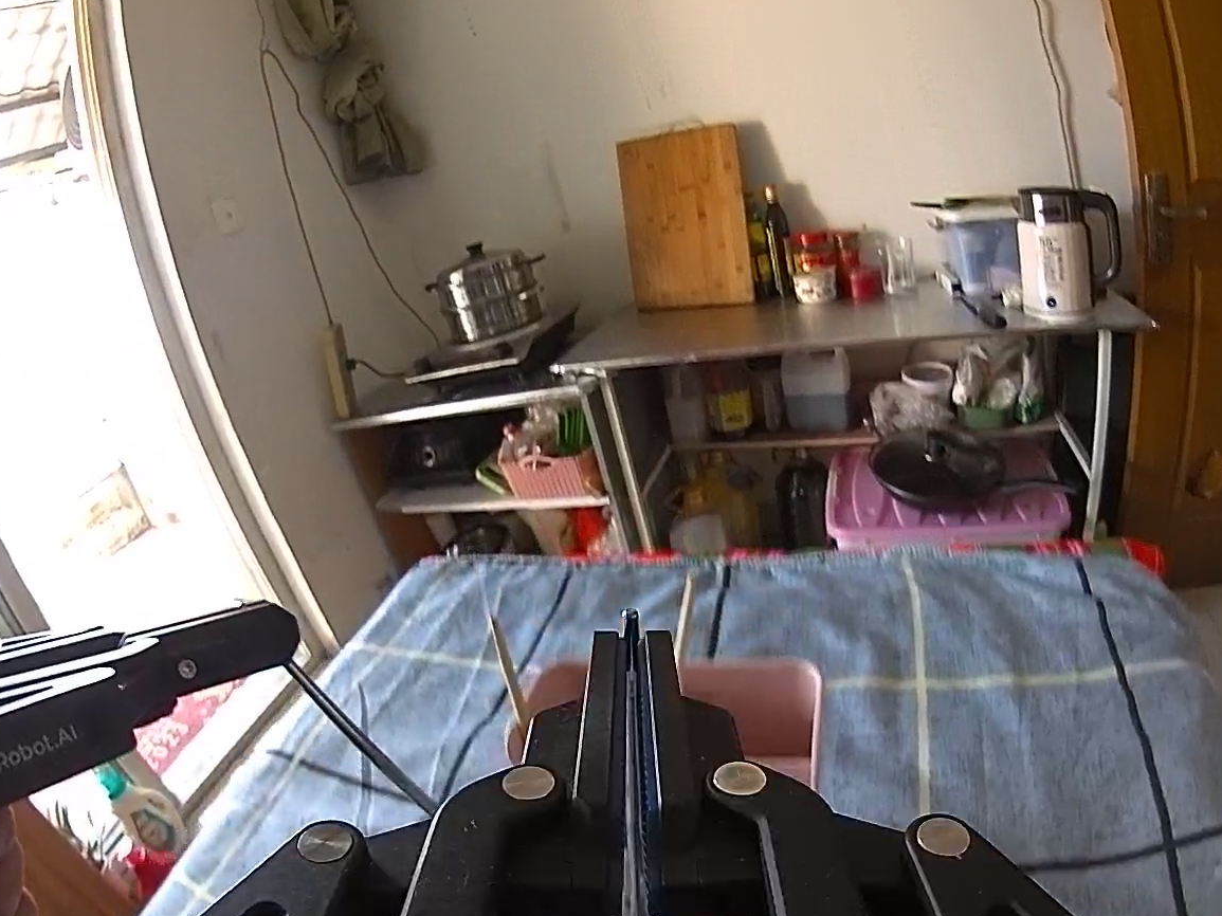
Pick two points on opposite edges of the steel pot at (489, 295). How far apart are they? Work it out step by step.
True size ≈ 23.8 cm
Edge pixels: (441, 308), (533, 270)
Size in the image = √((533 − 441)² + (308 − 270)²) = 100 px
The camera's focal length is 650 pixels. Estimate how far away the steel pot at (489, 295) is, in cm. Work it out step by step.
Depth = focal length × true size ÷ size in the image = 650 × 23.8 ÷ 100 = 154.7 cm
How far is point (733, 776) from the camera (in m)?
0.078
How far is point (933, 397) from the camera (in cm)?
138.5
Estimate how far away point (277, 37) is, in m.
1.226
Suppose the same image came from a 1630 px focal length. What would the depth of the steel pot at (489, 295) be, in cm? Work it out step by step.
Depth = focal length × true size ÷ size in the image = 1630 × 23.8 ÷ 100 = 387.9 cm
